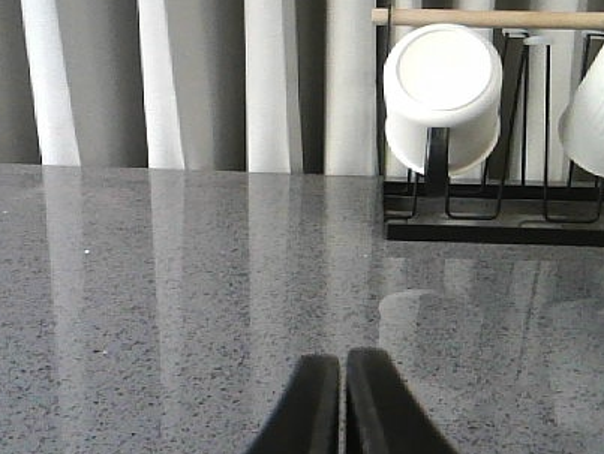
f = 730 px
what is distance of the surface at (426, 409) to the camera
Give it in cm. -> about 36.0 cm
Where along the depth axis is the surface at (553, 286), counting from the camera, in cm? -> about 49.6 cm
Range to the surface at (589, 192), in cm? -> about 66.6 cm
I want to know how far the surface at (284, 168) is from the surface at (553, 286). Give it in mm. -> about 368 mm
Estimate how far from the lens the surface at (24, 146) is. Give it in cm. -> about 85.9 cm
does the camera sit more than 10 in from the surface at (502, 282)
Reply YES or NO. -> YES
